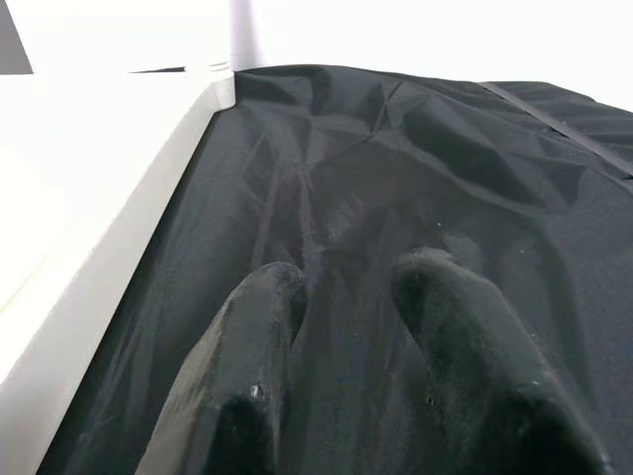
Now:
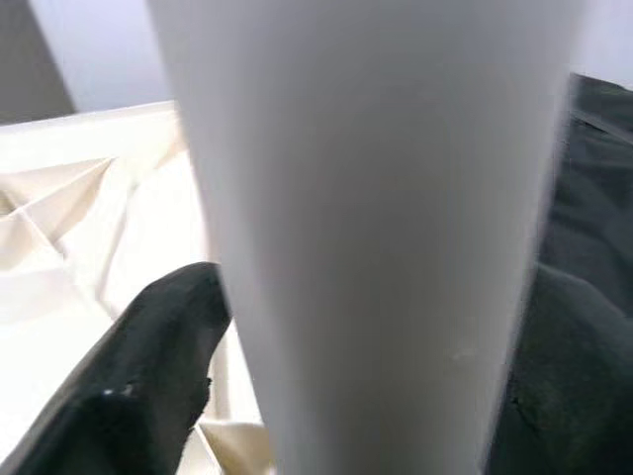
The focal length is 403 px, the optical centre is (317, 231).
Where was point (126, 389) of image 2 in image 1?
on the gripper
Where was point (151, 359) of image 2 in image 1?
on the gripper
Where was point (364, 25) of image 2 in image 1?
out of view
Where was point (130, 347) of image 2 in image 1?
on the gripper
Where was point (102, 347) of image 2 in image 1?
on the gripper
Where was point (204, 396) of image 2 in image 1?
on the gripper
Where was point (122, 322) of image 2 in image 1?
on the gripper
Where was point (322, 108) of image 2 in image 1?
out of view
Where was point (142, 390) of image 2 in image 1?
on the gripper
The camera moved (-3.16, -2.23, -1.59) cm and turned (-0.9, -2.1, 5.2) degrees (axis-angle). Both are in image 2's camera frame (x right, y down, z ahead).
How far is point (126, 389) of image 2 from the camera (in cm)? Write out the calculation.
Match in image 1: it moves with the camera, so can't triangulate
Estimated depth ~ 5.5 cm
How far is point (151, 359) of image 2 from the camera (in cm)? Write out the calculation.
Match in image 1: it moves with the camera, so can't triangulate
Estimated depth ~ 5.9 cm
